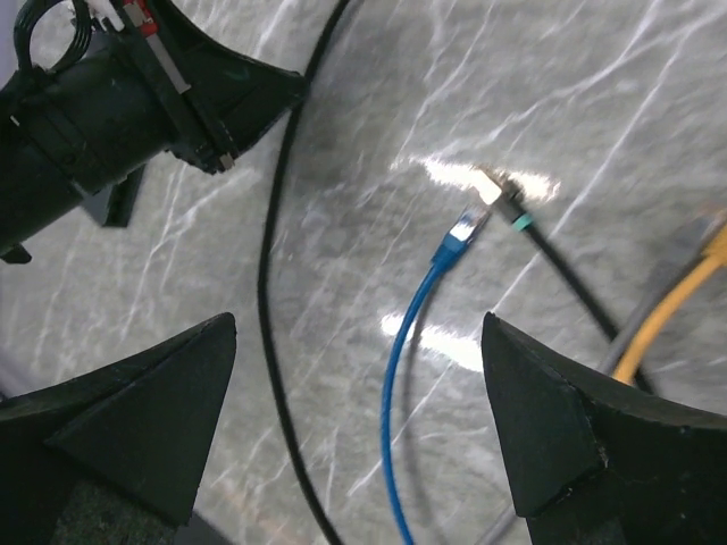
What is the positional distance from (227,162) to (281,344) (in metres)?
0.147

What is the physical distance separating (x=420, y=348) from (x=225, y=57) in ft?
0.678

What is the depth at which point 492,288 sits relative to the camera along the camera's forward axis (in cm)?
25.3

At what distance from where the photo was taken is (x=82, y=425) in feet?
0.235

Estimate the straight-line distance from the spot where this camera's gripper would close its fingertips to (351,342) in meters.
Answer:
0.159

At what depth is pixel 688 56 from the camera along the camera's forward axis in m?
0.201

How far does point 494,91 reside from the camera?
0.814 feet

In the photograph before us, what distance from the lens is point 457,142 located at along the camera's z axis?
26.1cm

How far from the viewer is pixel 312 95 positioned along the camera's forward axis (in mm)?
315

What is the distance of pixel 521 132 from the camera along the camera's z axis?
0.241 m

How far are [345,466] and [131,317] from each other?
0.275 metres

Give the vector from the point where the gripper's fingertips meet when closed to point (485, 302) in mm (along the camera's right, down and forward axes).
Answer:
(70, 0, 106)

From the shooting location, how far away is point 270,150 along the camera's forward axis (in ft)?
1.109

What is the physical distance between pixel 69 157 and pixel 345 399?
215 millimetres

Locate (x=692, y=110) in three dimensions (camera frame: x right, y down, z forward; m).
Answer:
(0.146, -0.073, 0.202)

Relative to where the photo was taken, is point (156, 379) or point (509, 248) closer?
point (156, 379)

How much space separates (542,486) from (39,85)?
25.9cm

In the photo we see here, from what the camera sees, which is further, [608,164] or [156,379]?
[608,164]

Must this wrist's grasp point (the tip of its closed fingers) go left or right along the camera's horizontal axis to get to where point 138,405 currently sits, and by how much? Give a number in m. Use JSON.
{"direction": "left", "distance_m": 0.041}

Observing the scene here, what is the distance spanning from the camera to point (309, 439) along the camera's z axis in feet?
1.077

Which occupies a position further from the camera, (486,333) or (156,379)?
(486,333)

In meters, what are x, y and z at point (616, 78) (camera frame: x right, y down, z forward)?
(0.120, -0.094, 0.217)

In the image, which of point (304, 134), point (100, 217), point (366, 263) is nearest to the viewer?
point (366, 263)

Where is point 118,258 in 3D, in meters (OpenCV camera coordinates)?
(-0.259, -0.012, 0.454)

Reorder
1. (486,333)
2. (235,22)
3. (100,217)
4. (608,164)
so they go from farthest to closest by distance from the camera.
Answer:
(100,217)
(235,22)
(608,164)
(486,333)

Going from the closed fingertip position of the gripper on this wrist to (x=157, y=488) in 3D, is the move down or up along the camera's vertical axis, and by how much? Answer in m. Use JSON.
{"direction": "down", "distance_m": 0.029}

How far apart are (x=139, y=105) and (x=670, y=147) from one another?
259 mm
